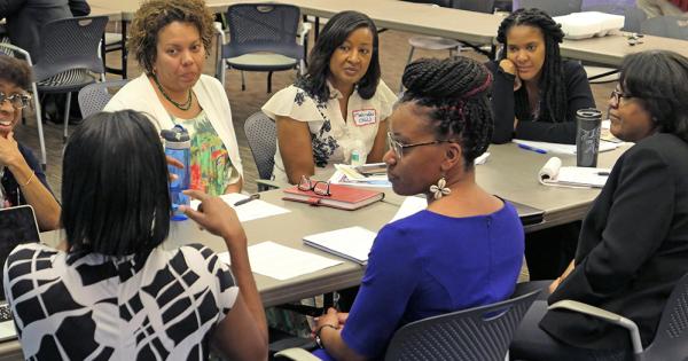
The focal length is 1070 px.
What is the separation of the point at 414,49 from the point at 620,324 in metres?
6.49

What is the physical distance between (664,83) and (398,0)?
5421 millimetres

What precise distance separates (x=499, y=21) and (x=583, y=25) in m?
0.86

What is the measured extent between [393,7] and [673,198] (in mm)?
4954

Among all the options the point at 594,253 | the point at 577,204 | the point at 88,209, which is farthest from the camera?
the point at 577,204

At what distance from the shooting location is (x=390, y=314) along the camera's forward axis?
7.80 ft

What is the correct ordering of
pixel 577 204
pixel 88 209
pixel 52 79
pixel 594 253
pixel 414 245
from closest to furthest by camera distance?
pixel 88 209, pixel 414 245, pixel 594 253, pixel 577 204, pixel 52 79

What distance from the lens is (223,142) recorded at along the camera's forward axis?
12.9 ft

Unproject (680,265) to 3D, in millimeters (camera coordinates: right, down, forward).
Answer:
(911, 230, 2891)

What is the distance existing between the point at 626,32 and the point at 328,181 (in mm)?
3759

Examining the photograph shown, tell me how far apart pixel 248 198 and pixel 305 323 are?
18.8 inches

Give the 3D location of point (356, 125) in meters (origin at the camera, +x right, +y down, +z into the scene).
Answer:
(0.05, -0.22, 4.25)

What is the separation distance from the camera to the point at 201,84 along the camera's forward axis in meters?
3.94

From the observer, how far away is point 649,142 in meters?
2.88

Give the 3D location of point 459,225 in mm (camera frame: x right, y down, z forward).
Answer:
(260, 101, 2406)

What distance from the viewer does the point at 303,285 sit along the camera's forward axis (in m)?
2.82

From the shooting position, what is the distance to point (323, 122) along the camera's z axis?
13.6ft

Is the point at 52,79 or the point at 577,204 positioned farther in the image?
the point at 52,79

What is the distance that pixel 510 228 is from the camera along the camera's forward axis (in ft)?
8.26

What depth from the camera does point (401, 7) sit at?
759cm

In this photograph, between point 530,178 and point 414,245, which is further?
point 530,178

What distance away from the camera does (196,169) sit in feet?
12.6
